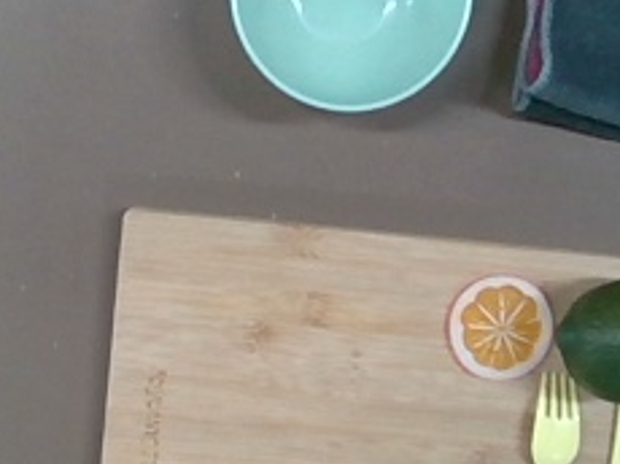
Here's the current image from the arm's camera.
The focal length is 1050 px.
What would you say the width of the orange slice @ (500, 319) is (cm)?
Probably around 6 centimetres.
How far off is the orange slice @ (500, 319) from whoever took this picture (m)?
0.57 metres or so.
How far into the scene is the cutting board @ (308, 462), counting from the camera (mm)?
Maybe 585 millimetres.
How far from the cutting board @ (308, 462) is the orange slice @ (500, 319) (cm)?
They're about 13 centimetres apart.
